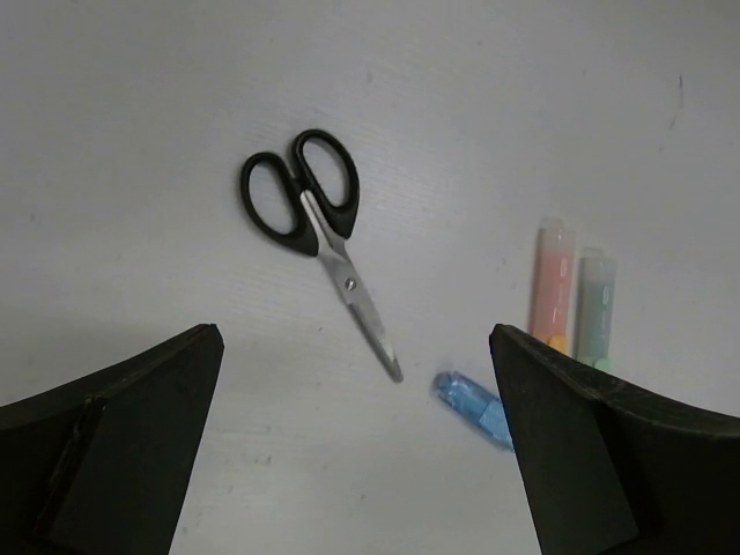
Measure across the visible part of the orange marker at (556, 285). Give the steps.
Actual size ~ 2.4 cm
Edge pixels: (535, 284), (570, 286)
Apparent size = sqrt((570 - 535)**2 + (286 - 284)**2) = 35 px
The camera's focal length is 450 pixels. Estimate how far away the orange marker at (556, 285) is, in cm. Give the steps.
Depth = focal length * actual size / apparent size = 450 * 2.4 / 35 = 30.9 cm
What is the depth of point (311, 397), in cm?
26.4
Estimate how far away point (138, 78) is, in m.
0.214
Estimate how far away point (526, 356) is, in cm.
11.7
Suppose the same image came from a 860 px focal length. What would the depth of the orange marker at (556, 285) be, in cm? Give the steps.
Depth = focal length * actual size / apparent size = 860 * 2.4 / 35 = 59.0 cm
